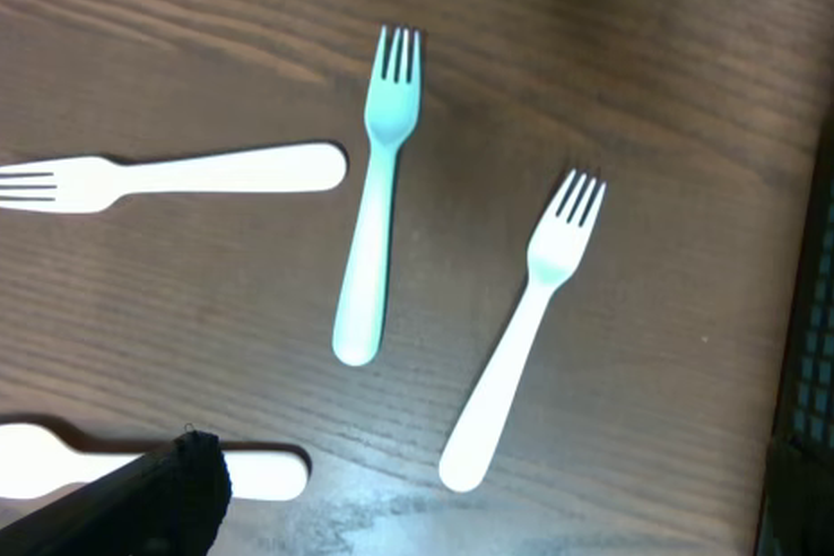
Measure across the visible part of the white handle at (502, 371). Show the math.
True size: about 10.6 cm
Edges: (453, 488), (540, 285)
Size in the image = sqrt((540 - 453)^2 + (488 - 285)^2) = 221 px
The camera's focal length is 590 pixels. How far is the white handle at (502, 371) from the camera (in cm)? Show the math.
Depth = focal length * true size / size in the image = 590 * 10.6 / 221 = 28.3 cm
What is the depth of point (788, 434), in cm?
27.6
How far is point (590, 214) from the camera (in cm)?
28.7
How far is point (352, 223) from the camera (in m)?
0.283
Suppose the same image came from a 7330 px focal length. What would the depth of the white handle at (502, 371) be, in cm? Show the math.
Depth = focal length * true size / size in the image = 7330 * 10.6 / 221 = 351.6 cm
